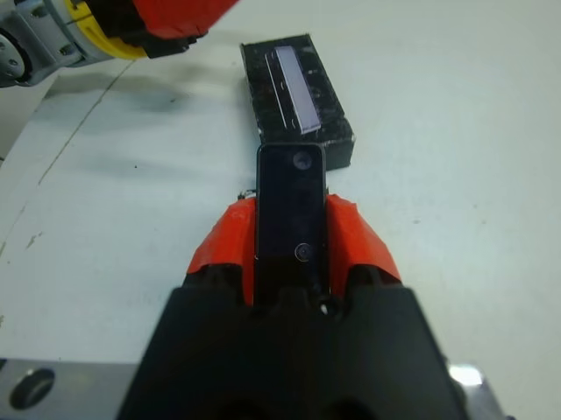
Question: quick q: point (243,241) farther from cam than point (145,190)?
Answer: no

Question: Report the point-to-point distance between point (243,241) and point (108,351). Give it in centimetres. Just the number.
Answer: 10

Question: I need the actual distance from the lid at (298,97) to point (540,191), not the on-screen one. Give it in centimetres. Just the number.
Answer: 16

Question: What's the z-distance of the lid at (298,97) from the camera in centimetres? Just the number.
Answer: 17

Question: Can you tell how far point (370,17) is from the camera in centimetres? Just the number.
Answer: 24

Question: From the camera, how far is point (58,267) in centimetres? Just the number.
Answer: 15

Question: Tell me the distance from the camera to point (540,191). Give it in centimetres. Just the number.
Answer: 15

